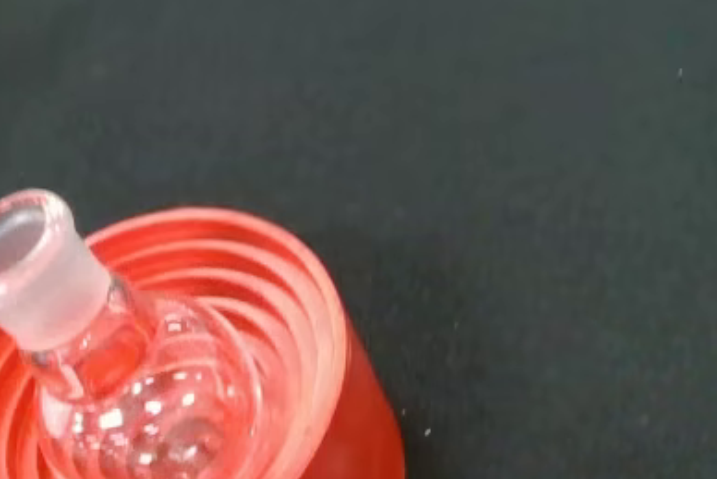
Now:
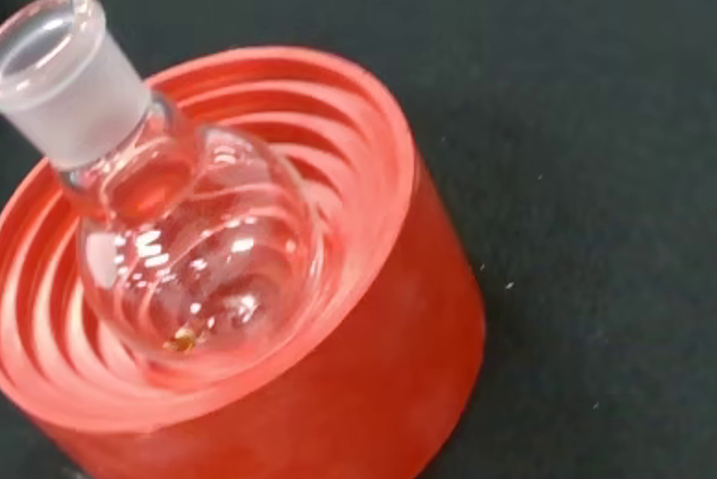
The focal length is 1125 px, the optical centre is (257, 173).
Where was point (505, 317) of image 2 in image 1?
[423, 463]
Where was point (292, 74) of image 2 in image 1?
[236, 238]
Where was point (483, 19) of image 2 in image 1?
[405, 160]
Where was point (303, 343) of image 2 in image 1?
out of view
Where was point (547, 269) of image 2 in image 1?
[461, 418]
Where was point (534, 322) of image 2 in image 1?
[449, 471]
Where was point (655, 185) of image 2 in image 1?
[555, 342]
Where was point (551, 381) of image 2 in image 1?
out of view
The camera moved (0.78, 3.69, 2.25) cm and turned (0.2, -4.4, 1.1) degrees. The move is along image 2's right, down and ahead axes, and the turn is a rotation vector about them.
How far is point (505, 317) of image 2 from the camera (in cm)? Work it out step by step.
Match in image 1: (423, 463)
Lens distortion: small
With the camera's turn undone = (423, 463) rotated by (-0.2, 4.4, -1.1) degrees = (518, 467)
Shift in y = 467 - 317 = 150 px
Pixels from centre = 467 - 173 = 294 px
Depth = (focal length * move down - pixels from centre * move ahead) / shift = (1125 * 3.69 - 294 * 2.25) / 150 = (4151.25 - 661.5) / 150 = 3489.75 / 150 = 23.3 cm
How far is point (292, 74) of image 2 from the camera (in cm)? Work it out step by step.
Match in image 1: (236, 238)
Lens distortion: small
With the camera's turn undone = (236, 238) rotated by (-0.2, 4.4, -1.1) degrees = (324, 242)
Shift in y = 242 - 74 = 168 px
Pixels from centre = 242 - 173 = 69 px
Depth = (focal length * move down - pixels from centre * move ahead) / shift = (1125 * 3.69 - 69 * 2.25) / 168 = (4151.25 - 155.25) / 168 = 3996 / 168 = 23.8 cm
